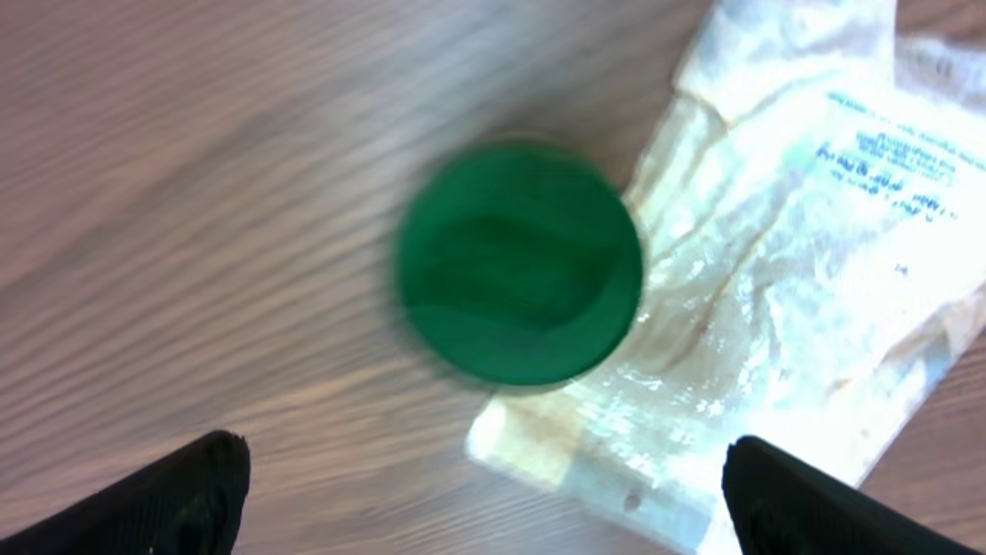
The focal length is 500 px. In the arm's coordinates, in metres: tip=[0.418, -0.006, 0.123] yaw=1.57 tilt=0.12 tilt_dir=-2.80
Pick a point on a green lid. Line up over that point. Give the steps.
Green lid: at (521, 256)
Where the gripper would land: (495, 359)
Gap right in the picture ≈ 0.007 m
Gap up in the picture ≈ 0.028 m
Picture right, in the arm's axes = (cos(yaw), sin(yaw)) = (cos(1.57), sin(1.57)) = (0.001, 1.000)
Picture up, in the arm's axes = (-sin(yaw), cos(yaw)) = (-1.000, 0.001)
Move = gap right × picture right + gap up × picture up = 0.007 × (0.001, 1.000) + 0.028 × (-1.000, 0.001) = (-0.028, 0.007) m
New position = tip + move = (0.418, -0.006) + (-0.028, 0.007) = (0.390, 0.001) m
Distance to move = √((-0.028)² + 0.007²) = 0.029 m
Lined up before the move (within 0.02 m)? 0.029 ≥ 0.02, so no
